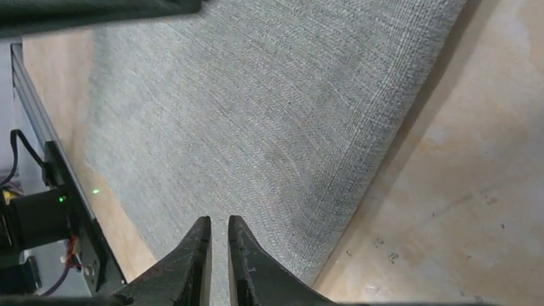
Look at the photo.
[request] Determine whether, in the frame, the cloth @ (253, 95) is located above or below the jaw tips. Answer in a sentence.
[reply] The cloth @ (253, 95) appears above the jaw tips in the frame.
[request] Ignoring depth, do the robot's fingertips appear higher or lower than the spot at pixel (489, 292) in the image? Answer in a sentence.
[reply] In the image, the robot's fingertips appear higher than the spot at pixel (489, 292).
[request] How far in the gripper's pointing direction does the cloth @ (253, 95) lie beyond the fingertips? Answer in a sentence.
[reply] The fingertips would draw level with the cloth @ (253, 95) after a forward move of 0.060m.
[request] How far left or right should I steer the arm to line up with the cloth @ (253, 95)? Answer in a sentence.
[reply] The lateral offset of the cloth @ (253, 95) from the gripper fingertips is 0.014m right.
